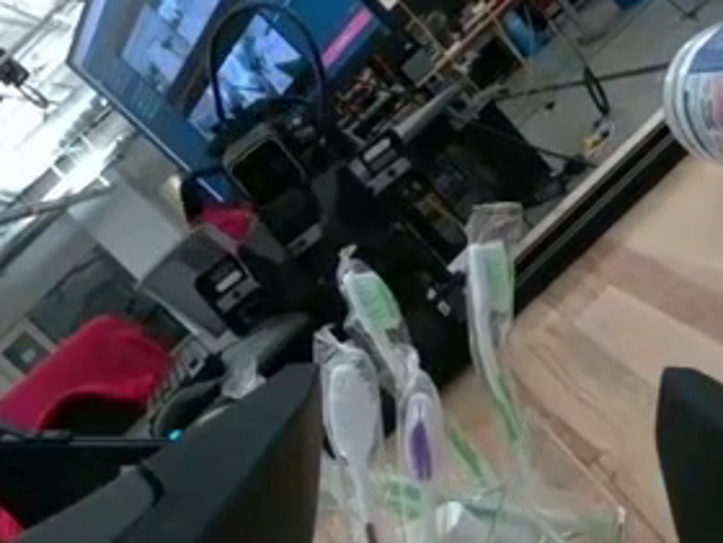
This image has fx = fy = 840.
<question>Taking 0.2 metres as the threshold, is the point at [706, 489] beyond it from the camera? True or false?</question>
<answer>false</answer>
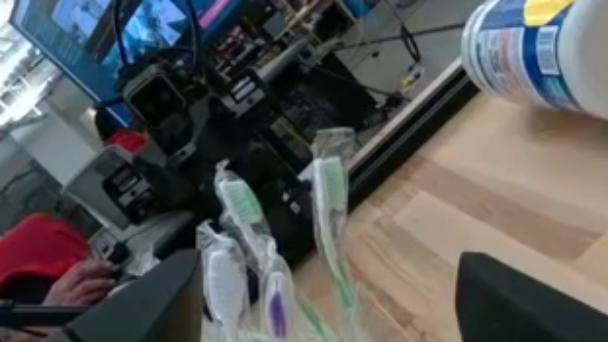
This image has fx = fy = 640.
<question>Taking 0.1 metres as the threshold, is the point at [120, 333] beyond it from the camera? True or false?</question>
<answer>false</answer>
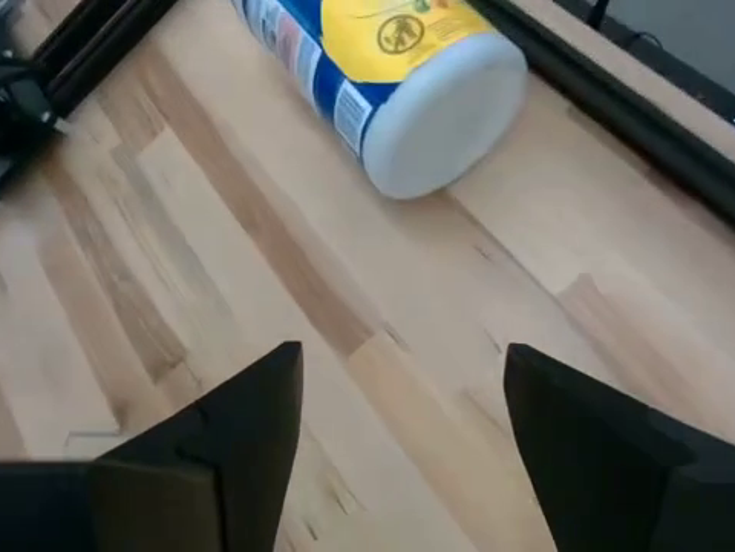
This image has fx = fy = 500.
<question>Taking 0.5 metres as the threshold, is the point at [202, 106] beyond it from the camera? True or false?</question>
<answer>false</answer>
